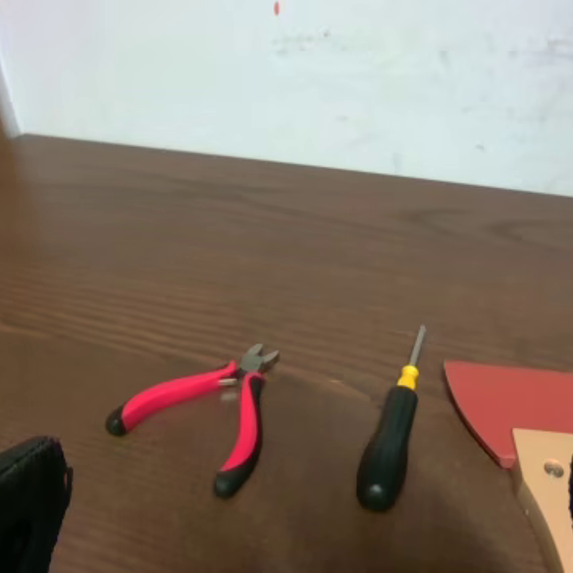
Question: Camera view: the pliers at pixel column 171, row 392 left or right of the gripper?
Answer: left

Question: Camera view: the black screwdriver at pixel column 384, row 460 left or right of the gripper?
Answer: right

Question: Camera view: the rounded orange-red blade at pixel column 506, row 398 left or right of the gripper?
Answer: right

